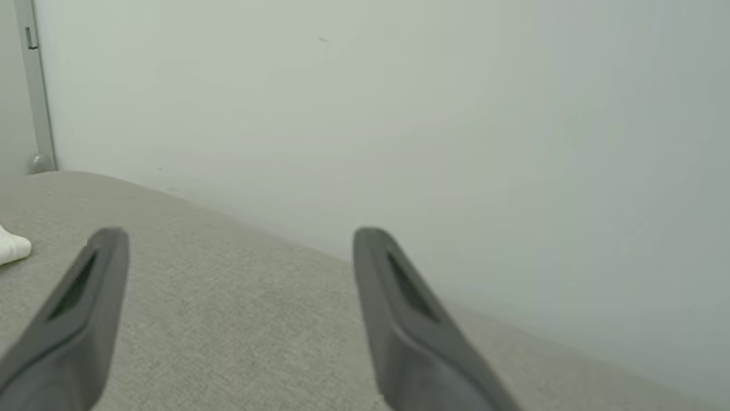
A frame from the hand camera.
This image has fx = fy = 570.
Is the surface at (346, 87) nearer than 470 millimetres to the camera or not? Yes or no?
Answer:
no
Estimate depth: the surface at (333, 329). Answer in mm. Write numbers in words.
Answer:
four hundred sixteen millimetres
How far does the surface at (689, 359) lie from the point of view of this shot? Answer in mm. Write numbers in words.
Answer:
five hundred eighty-seven millimetres
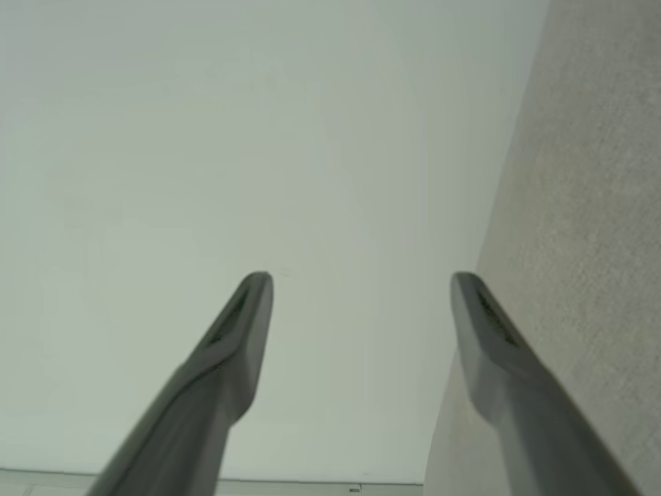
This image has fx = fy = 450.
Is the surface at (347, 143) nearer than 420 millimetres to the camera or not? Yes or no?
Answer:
no
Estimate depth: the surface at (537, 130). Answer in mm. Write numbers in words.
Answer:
three hundred thirty-six millimetres
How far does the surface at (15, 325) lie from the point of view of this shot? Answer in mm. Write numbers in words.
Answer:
eight hundred forty-seven millimetres
